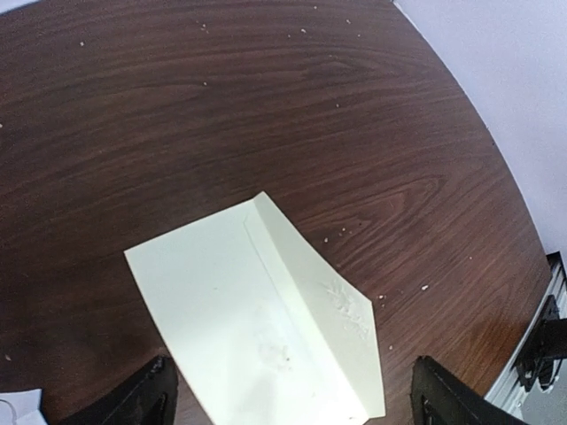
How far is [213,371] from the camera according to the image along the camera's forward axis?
0.192m

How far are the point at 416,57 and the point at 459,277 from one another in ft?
1.268

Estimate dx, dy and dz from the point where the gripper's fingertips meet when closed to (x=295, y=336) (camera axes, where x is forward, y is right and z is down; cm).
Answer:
(13.0, 0.2, 3.7)

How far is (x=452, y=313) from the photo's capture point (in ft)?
0.958

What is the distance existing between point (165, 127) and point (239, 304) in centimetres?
16.3

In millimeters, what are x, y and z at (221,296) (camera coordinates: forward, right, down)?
(212, -52, 55)

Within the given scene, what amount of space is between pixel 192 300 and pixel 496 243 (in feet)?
1.335

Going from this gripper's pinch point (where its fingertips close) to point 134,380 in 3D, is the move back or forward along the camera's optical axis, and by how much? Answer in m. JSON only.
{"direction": "back", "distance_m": 0.022}

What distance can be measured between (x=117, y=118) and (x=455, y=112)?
0.495m

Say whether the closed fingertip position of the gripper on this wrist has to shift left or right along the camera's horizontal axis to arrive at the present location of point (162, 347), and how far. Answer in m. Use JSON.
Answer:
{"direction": "left", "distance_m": 0.092}

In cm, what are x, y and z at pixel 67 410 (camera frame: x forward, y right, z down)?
(14.1, -15.9, 13.4)

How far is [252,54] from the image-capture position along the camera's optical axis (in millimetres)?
302

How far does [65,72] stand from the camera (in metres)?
0.214

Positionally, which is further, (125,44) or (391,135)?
(391,135)

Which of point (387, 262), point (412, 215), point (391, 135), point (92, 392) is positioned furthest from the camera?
point (391, 135)

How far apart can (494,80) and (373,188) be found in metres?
0.444

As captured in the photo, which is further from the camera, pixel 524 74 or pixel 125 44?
pixel 524 74

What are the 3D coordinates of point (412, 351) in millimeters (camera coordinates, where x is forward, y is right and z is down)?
(258, 119, 128)

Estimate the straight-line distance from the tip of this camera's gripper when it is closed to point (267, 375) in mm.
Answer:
130

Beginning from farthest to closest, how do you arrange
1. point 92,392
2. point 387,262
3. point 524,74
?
1. point 524,74
2. point 387,262
3. point 92,392

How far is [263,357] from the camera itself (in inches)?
8.20

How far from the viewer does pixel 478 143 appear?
43.4 centimetres

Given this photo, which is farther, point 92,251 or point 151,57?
point 151,57

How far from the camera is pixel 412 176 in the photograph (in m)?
0.331

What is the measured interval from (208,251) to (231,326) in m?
0.058

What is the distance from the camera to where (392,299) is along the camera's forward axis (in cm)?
26.7

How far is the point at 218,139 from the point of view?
0.252 meters
